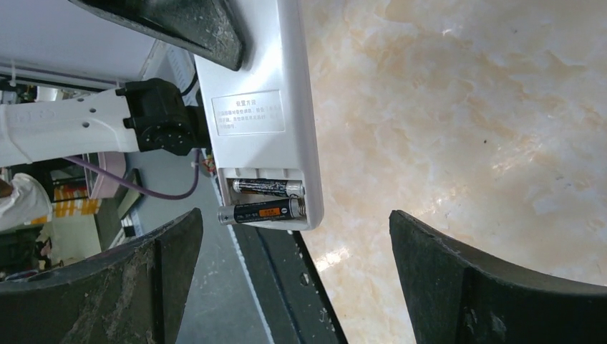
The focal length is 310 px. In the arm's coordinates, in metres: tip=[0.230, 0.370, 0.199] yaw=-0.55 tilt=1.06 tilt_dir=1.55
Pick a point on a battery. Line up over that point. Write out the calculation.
Battery: at (283, 209)
Spot straight below the gripper: (295, 216)
Offset right in the image: about -0.003 m
Offset up in the image: about 0.004 m
Image right, in the arm's axes = (cos(yaw), sin(yaw)) = (cos(-0.55), sin(-0.55)) = (0.853, -0.523)
Image up, in the arm's axes = (-sin(yaw), cos(yaw)) = (0.523, 0.853)
Move = offset right * image right + offset up * image up = -0.003 * (0.853, -0.523) + 0.004 * (0.523, 0.853) = (0.000, 0.005) m
Target = tip + move = (0.230, 0.370) + (0.000, 0.005) = (0.230, 0.375) m
Length of the move = sqrt(0.000^2 + 0.005^2) = 0.005 m
Lined up to begin with (within 0.02 m)? 0.005 < 0.02, so yes
